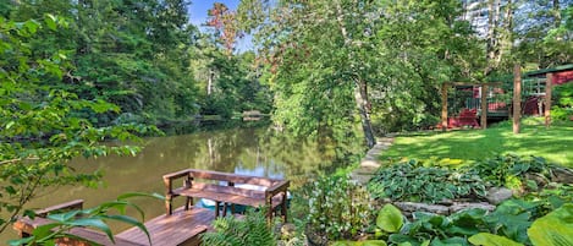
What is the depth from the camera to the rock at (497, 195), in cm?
354.4
